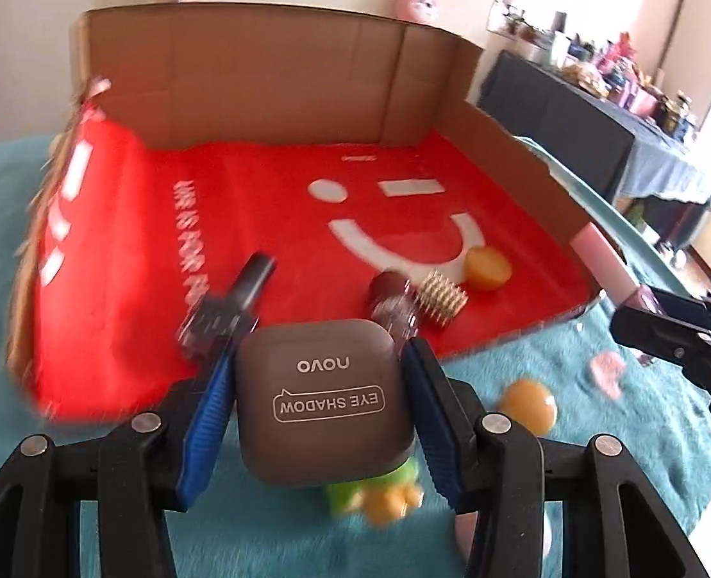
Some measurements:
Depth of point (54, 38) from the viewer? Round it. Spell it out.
seventy-two centimetres
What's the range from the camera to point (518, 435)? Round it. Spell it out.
eight centimetres
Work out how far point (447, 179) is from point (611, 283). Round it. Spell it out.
twenty-four centimetres
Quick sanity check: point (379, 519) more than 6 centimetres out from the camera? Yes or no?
yes
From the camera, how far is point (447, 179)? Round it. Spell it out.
thirty-eight centimetres
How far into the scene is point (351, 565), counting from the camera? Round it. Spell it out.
fourteen centimetres
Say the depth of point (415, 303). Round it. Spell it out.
twenty-four centimetres
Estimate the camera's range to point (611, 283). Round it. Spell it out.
seventeen centimetres
